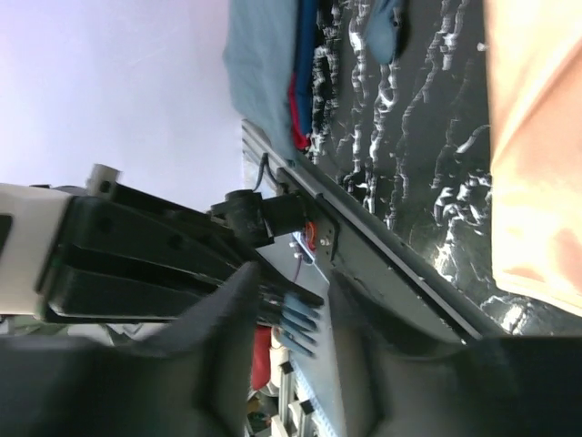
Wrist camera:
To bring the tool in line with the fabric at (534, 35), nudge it right.
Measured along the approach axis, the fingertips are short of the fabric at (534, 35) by 5.2 inches.
